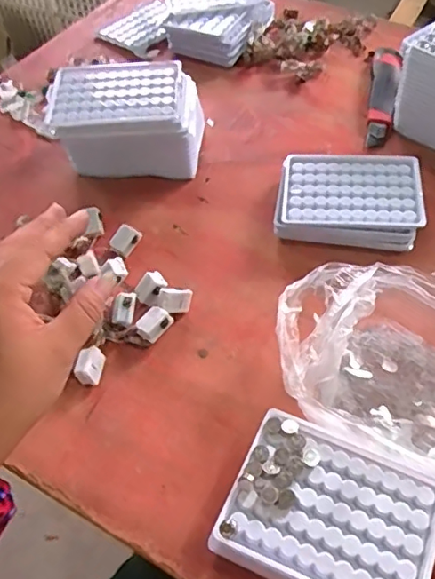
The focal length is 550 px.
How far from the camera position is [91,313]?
34.5cm

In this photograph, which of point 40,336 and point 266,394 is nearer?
point 40,336

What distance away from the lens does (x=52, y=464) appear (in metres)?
0.410

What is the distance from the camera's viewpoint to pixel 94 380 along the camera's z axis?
439 mm

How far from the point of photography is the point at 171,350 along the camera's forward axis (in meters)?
0.463

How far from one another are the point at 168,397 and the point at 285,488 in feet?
0.416

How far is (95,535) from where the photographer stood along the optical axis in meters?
0.904

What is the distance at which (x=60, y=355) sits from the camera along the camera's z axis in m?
0.330

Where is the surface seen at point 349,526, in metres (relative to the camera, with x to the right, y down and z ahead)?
(0.083, 0.149, 0.344)

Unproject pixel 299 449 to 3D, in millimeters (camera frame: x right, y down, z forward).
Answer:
(56, 109, 371)

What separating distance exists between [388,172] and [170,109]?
8.75 inches

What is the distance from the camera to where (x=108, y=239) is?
52.6cm

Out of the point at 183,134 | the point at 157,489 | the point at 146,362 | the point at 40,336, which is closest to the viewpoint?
the point at 40,336

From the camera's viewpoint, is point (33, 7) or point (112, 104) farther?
point (33, 7)

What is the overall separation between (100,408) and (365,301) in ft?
0.724

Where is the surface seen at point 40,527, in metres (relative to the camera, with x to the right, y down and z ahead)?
(-0.277, 0.374, 0.893)

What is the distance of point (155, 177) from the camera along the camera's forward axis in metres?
0.578

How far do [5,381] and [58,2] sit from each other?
1.157 m

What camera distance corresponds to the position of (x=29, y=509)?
90.4 centimetres

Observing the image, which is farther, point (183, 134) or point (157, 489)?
point (183, 134)

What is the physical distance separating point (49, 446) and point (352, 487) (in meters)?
0.223

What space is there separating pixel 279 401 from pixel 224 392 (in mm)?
45

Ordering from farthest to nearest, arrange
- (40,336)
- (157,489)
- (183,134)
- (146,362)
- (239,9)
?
(239,9) → (183,134) → (146,362) → (157,489) → (40,336)
